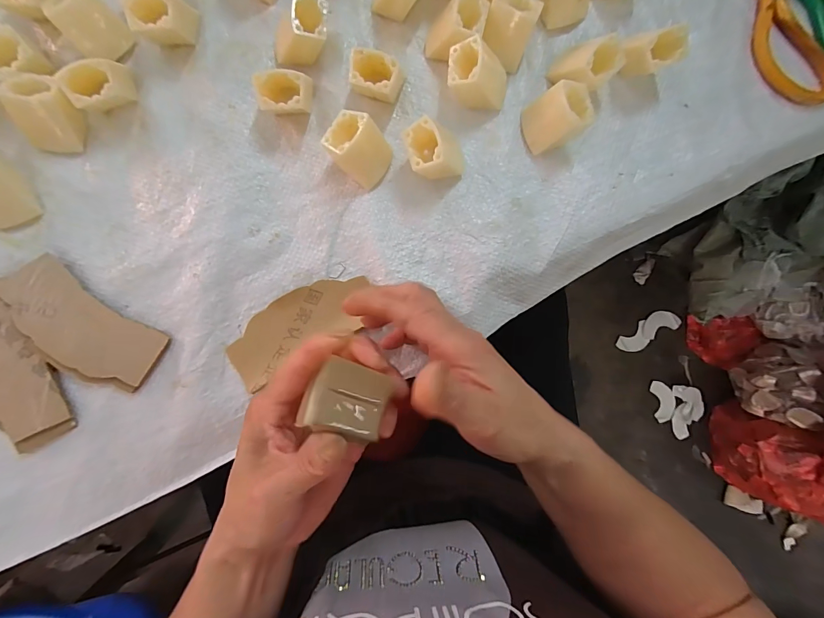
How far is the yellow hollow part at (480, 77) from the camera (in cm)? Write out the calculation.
Opposite edges: (477, 35), (477, 109)
Physical size ≈ 5.7 cm
Size in the image = 109 − 35 = 74 px
Focal length ≈ 370 px
Depth = focal length × physical size / size in the image = 370 × 5.7 / 74 = 28.5 cm
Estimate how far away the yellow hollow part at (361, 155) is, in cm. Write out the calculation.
Opposite edges: (332, 121), (385, 174)
Physical size ≈ 5.5 cm
Size in the image = √((385 − 332)² + (174 − 121)²) = 75 px
Depth = focal length × physical size / size in the image = 370 × 5.5 / 75 = 27.1 cm
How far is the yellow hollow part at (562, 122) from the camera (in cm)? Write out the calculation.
Opposite edges: (523, 138), (589, 93)
Physical size ≈ 6.0 cm
Size in the image = √((589 − 523)² + (138 − 93)²) = 80 px
Depth = focal length × physical size / size in the image = 370 × 6.0 / 80 = 27.8 cm
